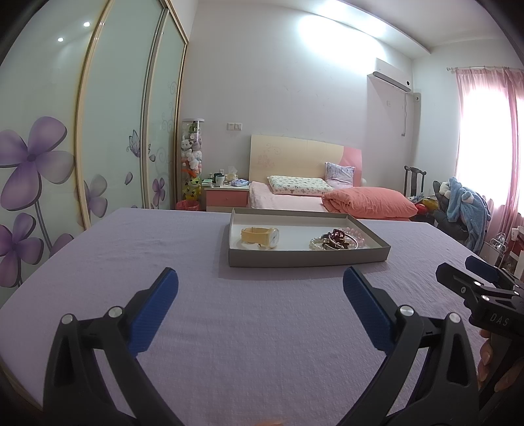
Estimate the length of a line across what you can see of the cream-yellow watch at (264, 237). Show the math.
Real size ~ 7.4 cm
Endpoints: (241, 236), (278, 238)
Size in pixels = sqrt((278 - 241)**2 + (238 - 236)**2) = 37 px
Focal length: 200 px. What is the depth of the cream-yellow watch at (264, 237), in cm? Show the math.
Depth = focal length * real size / size in pixels = 200 * 7.4 / 37 = 40.0 cm
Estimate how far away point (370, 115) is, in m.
2.267
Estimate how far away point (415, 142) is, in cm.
241.2
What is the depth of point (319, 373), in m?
0.150
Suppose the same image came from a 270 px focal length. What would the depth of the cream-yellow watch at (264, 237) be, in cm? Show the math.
Depth = focal length * real size / size in pixels = 270 * 7.4 / 37 = 54.0 cm
